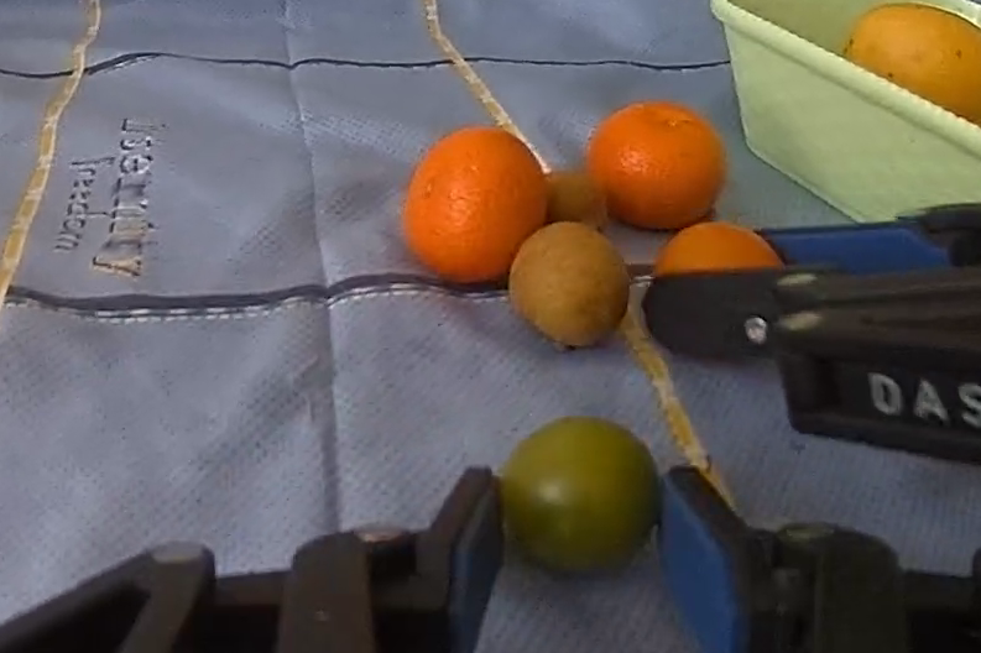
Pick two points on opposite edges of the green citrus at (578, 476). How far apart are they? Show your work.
True size ≈ 2.7 cm
Opposite edges: (570, 417), (591, 573)
Size in the image = √((591 - 570)² + (573 - 417)²) = 157 px
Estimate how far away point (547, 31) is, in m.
0.415
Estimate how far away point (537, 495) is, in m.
0.146
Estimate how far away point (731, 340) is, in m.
0.188
